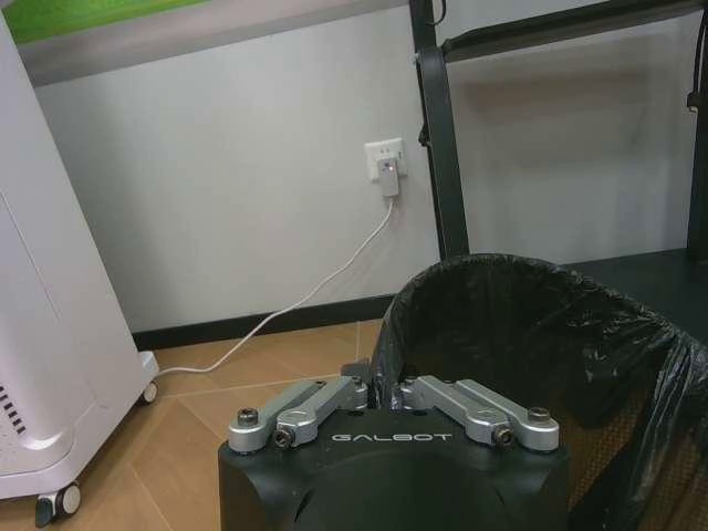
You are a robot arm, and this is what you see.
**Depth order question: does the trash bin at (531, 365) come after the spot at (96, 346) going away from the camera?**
no

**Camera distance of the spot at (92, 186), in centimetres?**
104.5 centimetres

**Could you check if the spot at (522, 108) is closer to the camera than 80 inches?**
yes

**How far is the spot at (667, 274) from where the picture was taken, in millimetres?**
896 millimetres

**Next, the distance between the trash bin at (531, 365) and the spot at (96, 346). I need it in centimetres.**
76.7 centimetres

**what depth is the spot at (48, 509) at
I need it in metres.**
0.662 metres

